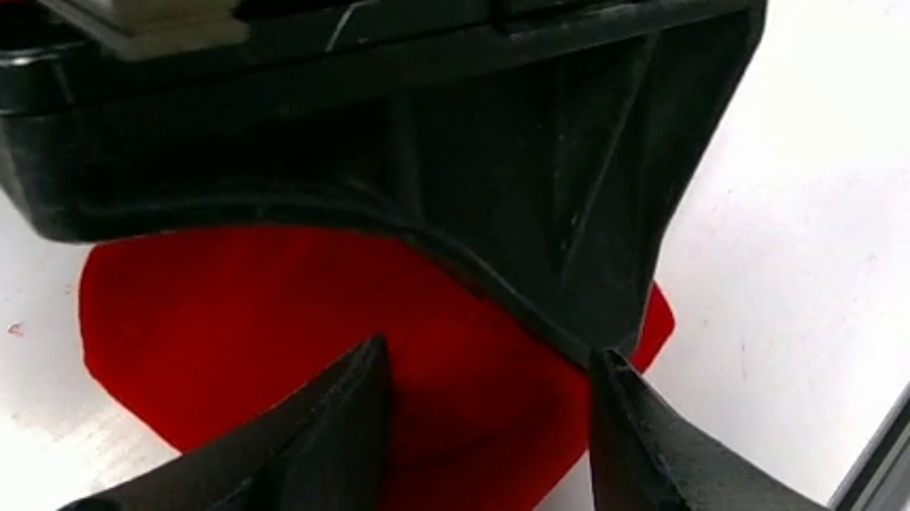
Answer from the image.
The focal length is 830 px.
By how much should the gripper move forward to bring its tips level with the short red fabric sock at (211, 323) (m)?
0.012 m
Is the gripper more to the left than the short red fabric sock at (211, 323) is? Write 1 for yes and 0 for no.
0
